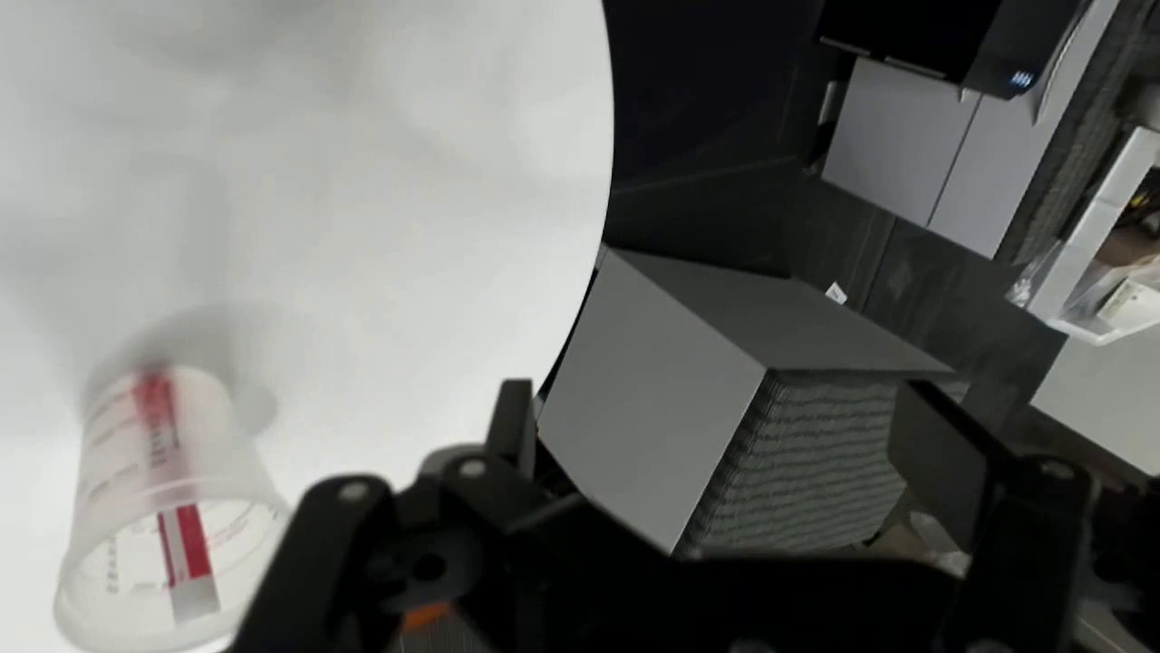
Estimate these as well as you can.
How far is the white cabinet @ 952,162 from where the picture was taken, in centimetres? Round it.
132 centimeters
